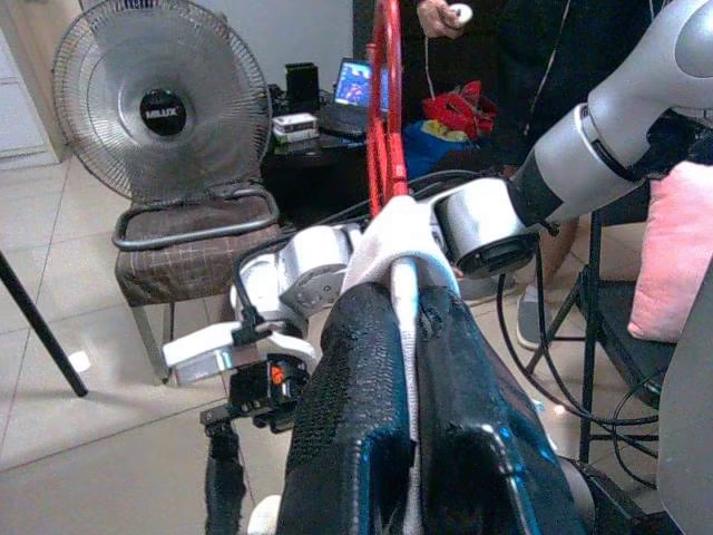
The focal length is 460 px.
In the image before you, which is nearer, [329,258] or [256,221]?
[329,258]

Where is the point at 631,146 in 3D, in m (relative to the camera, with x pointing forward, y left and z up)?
(0.272, -0.165, 0.072)

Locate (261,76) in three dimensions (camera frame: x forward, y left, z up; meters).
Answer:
(1.042, 0.221, 0.435)

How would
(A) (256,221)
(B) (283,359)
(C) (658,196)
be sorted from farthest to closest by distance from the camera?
(A) (256,221) → (C) (658,196) → (B) (283,359)

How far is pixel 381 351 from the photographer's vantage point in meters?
0.068

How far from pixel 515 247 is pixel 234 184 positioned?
1.091 meters

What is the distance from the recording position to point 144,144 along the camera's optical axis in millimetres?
1025

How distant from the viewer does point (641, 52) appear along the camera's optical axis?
0.253 metres

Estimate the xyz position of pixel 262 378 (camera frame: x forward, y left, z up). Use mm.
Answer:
(319, 67, -79)

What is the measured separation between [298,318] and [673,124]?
0.937 feet

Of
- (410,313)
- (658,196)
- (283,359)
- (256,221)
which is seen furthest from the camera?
(256,221)

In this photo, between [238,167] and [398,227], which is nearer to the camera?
[398,227]

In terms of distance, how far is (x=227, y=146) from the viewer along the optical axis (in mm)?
1116

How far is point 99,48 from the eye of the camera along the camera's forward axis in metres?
0.918

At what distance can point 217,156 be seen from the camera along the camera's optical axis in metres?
1.131

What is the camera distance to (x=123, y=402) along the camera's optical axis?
48.75 inches

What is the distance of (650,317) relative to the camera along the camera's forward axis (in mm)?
856

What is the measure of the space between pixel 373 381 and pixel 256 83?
109.5cm

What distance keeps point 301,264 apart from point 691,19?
10.71 inches

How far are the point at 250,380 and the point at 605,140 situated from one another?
0.282 m

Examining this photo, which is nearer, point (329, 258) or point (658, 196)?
point (329, 258)

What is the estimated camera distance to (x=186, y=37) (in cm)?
95.3

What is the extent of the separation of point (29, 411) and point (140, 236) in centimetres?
57.8
